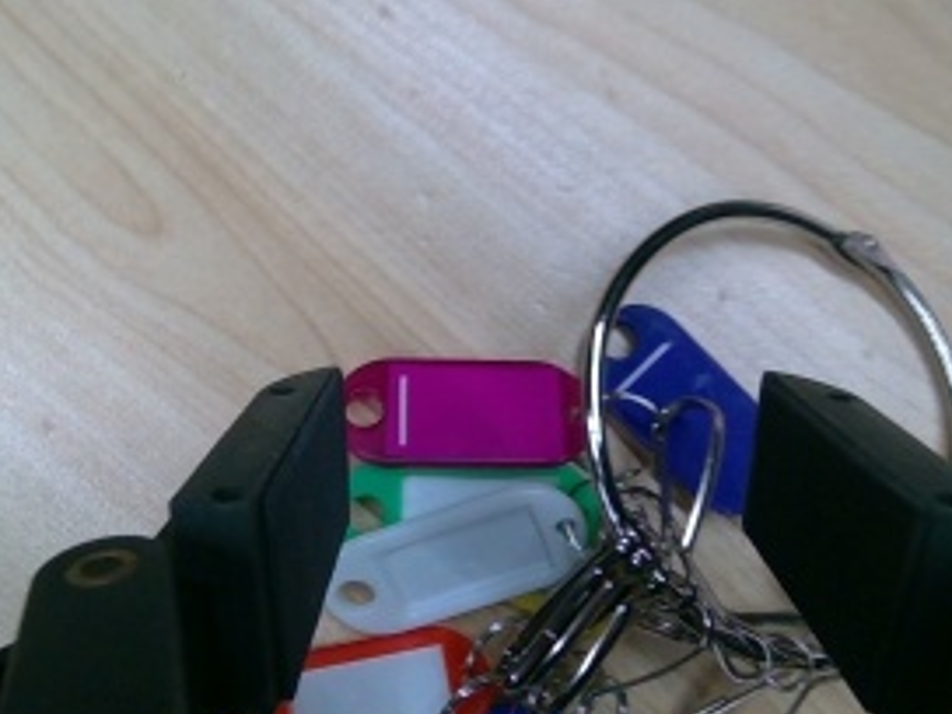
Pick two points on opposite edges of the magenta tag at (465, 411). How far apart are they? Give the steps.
Actual span ≈ 2.0 cm
Endpoints: (465, 362), (465, 467)
Span in the image = 467 − 362 = 105 px
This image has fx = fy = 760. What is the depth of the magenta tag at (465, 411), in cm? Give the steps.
Distance from the camera = focal length × actual span / span in the image = 760 × 2.0 / 105 = 14.5 cm
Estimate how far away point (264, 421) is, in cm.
8.4
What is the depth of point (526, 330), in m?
0.149
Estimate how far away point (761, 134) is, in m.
0.157
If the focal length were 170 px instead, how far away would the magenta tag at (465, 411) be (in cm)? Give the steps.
Distance from the camera = focal length × actual span / span in the image = 170 × 2.0 / 105 = 3.2 cm
